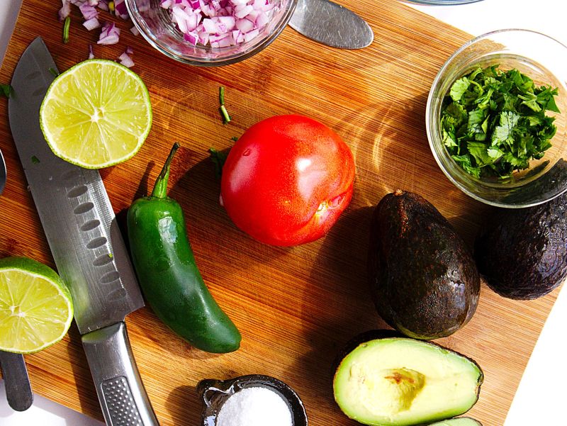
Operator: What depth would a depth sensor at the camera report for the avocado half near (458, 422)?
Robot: around 451 millimeters
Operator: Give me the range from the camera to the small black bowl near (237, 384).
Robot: around 466 millimeters
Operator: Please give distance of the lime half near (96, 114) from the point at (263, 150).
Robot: around 99 millimeters
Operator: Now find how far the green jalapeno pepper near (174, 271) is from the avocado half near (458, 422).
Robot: around 180 millimeters
